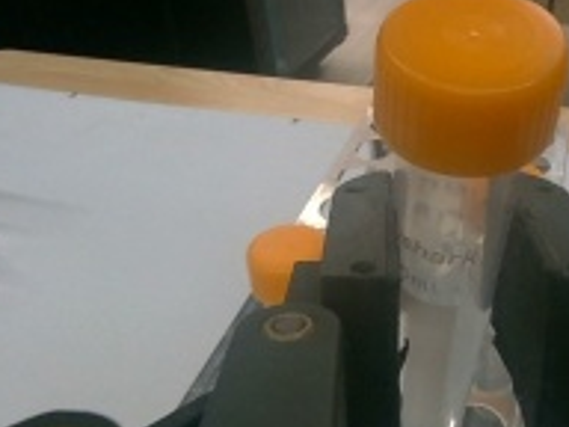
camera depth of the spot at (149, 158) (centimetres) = 46.4
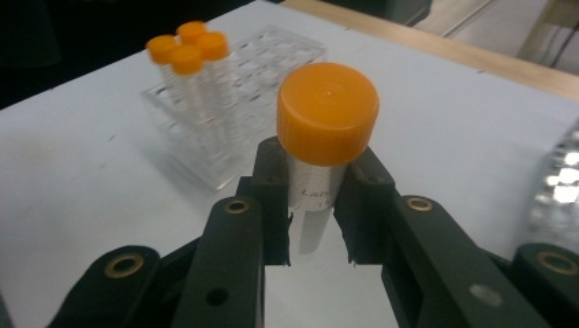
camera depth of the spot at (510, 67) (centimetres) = 40.3
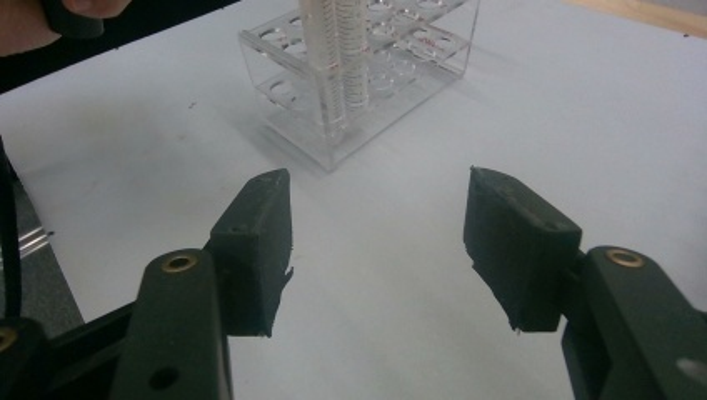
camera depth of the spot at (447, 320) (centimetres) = 18.0
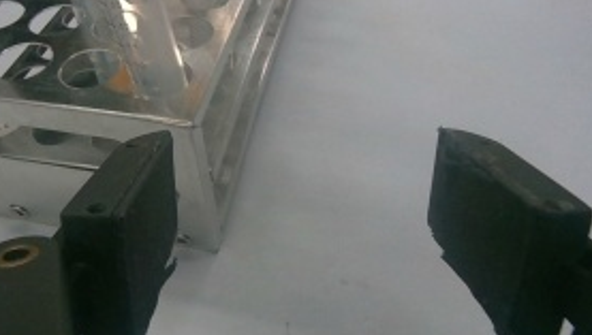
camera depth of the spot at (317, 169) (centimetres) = 21.5
